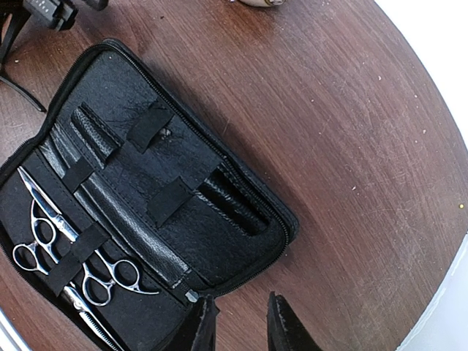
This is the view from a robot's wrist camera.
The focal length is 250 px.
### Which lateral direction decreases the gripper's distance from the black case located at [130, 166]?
left

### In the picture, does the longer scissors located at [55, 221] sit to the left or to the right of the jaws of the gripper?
left

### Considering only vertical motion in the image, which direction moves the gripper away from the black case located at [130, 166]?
down

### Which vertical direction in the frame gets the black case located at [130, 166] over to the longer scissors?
down

